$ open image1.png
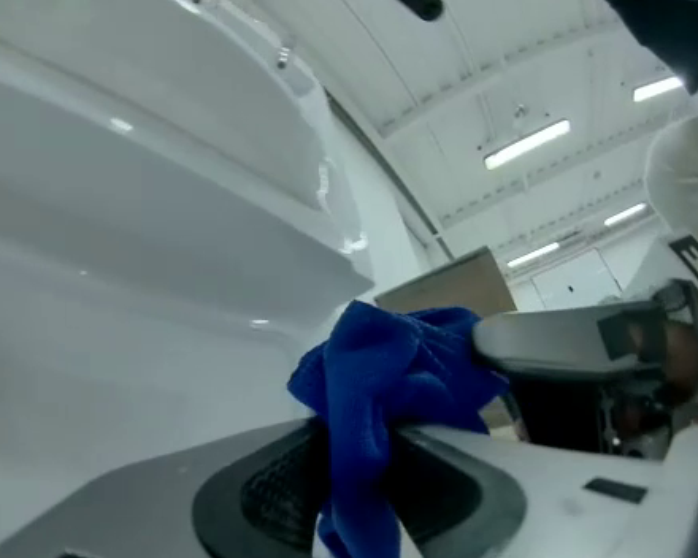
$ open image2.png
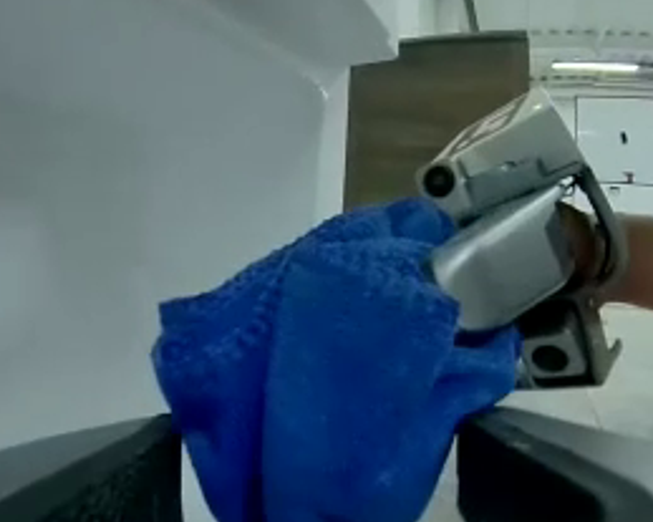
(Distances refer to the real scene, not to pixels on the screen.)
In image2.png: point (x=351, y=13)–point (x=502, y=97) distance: 0.77 m
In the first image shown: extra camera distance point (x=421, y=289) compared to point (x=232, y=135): 0.76 m
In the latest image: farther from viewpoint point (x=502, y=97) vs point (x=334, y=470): Point (x=502, y=97)
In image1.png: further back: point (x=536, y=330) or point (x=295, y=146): Point (x=295, y=146)
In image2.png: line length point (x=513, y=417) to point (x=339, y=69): 0.24 m
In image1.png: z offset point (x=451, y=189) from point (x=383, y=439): 2.84 m
